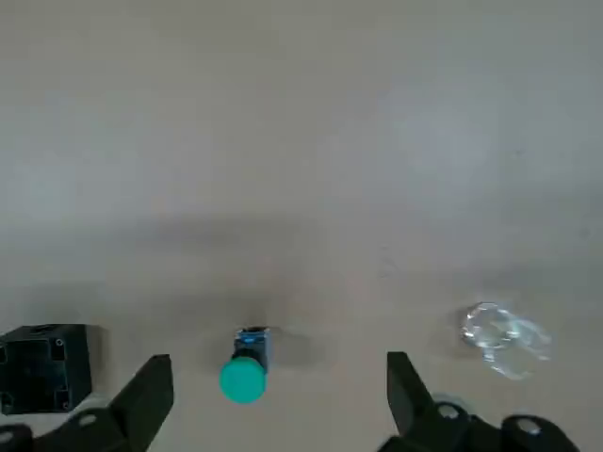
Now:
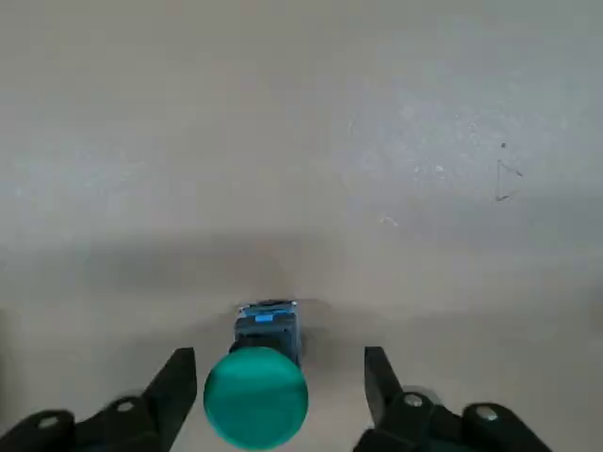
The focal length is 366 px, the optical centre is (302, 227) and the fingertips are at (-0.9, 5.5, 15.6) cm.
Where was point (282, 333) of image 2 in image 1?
[259, 349]
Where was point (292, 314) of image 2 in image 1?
[264, 338]
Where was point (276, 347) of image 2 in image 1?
[256, 358]
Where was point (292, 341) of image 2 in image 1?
[264, 355]
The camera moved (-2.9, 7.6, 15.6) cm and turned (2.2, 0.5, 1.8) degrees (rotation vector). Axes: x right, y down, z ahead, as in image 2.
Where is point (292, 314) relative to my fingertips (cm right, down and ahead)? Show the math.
Same point in image 1: (264, 338)
Lens distortion: small
With the camera's turn undone = (264, 338) rotated by (-2.2, -0.5, -1.8) degrees = (264, 355)
Disparity in y = 355 - 314 = 41 px
Pixels from centre = 355 - 227 = 128 px
Depth = (focal length * move down - pixels from centre * move ahead) / disparity = (366 * 7.6 - 128 * 15.6) / 41 = (2781.6 - 1996.8) / 41 = 784.8 / 41 = 19.1 cm
Right of the camera = (x - centre x) * depth / focal length = (292 - 302) * 19.1 / 366 = -0.5 cm
Down from the camera = (y - centre y) * depth / focal length = (314 - 227) * 19.1 / 366 = 4.5 cm
Offset = (right, down, depth) - fingertips = (-0.5, 4.5, 19.1) - (-0.9, 5.5, 15.6) = (0.4, -1.0, 3.5) cm
Is that point where the fingertips would close? no
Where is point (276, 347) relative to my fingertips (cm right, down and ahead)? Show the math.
Same point in image 1: (256, 358)
Lens distortion: small
With the camera's turn undone = (256, 358) rotated by (-2.2, -0.5, -1.8) degrees = (256, 376)
Disparity in y = 376 - 347 = 29 px
Pixels from centre = 376 - 227 = 149 px
Depth = (focal length * move down - pixels from centre * move ahead) / disparity = (366 * 7.6 - 149 * 15.6) / 29 = (2781.6 - 2324.4) / 29 = 457.2 / 29 = 15.8 cm
Right of the camera = (x - centre x) * depth / focal length = (276 - 302) * 15.8 / 366 = -1.1 cm
Down from the camera = (y - centre y) * depth / focal length = (347 - 227) * 15.8 / 366 = 5.2 cm
Offset = (right, down, depth) - fingertips = (-1.1, 5.2, 15.8) - (-0.9, 5.5, 15.6) = (-0.2, -0.3, 0.2) cm
Is that point where the fingertips would close? yes
